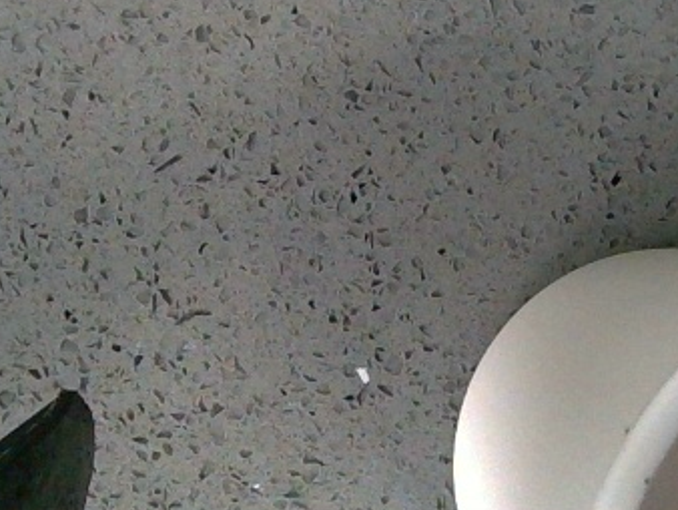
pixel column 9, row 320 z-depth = 6.1 in
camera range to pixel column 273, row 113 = 6.3 in
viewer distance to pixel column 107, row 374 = 6.2 in
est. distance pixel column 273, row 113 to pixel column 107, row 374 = 2.4 in
